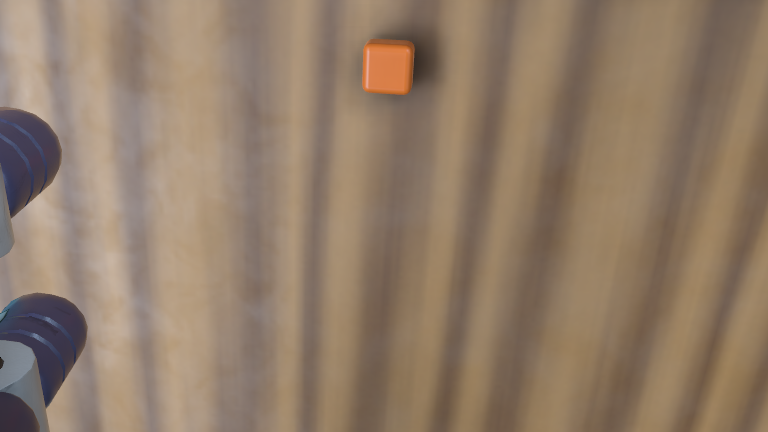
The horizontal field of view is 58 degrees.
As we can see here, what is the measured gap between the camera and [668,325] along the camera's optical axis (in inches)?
16.71

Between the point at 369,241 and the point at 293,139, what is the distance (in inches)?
3.01

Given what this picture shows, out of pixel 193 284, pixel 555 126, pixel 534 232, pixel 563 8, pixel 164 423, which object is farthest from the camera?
pixel 164 423

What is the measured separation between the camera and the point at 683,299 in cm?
41.7

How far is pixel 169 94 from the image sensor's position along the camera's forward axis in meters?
0.39

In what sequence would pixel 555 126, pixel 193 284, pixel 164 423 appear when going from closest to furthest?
pixel 555 126 → pixel 193 284 → pixel 164 423

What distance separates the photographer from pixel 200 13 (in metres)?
0.37

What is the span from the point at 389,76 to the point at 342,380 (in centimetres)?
21.0

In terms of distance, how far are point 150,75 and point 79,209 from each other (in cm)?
10.0

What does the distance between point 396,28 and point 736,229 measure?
0.23 m

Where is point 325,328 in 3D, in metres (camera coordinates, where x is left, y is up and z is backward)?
(0.038, -0.072, -0.444)

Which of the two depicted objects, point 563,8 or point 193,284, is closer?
point 563,8

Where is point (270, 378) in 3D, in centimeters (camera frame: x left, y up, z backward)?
(7.6, -10.9, -46.3)

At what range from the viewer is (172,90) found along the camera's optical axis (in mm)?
392

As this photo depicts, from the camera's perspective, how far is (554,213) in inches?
15.83

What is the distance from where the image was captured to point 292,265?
0.43m

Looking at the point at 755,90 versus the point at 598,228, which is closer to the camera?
the point at 755,90

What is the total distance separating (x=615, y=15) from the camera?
1.174 feet

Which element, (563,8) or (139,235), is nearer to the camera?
(563,8)

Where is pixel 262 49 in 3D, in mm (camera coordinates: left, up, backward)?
(67, 91, -379)

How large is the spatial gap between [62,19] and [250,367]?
241 millimetres

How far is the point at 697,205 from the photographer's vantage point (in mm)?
394

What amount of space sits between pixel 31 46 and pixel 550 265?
0.32 metres
